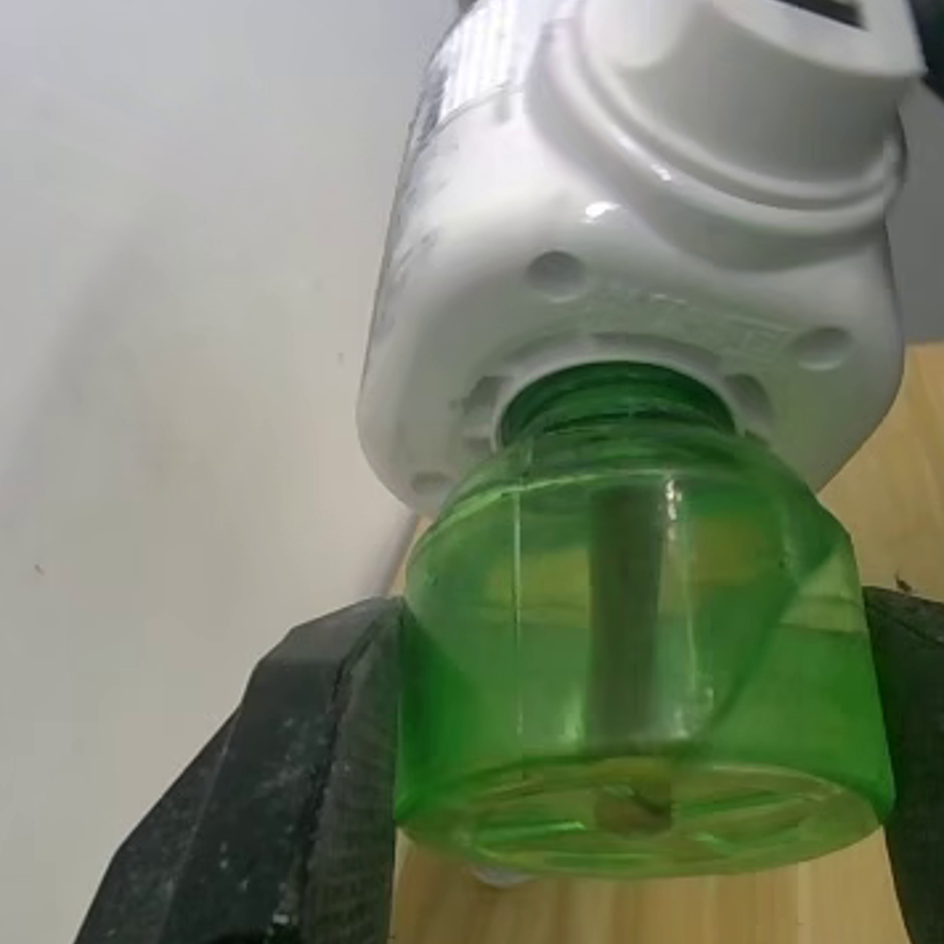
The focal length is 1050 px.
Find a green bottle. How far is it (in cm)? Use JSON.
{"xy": [640, 696], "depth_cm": 8.1}
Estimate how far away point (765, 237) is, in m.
0.09
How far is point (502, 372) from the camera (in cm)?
10.0
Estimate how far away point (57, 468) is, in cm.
31.8
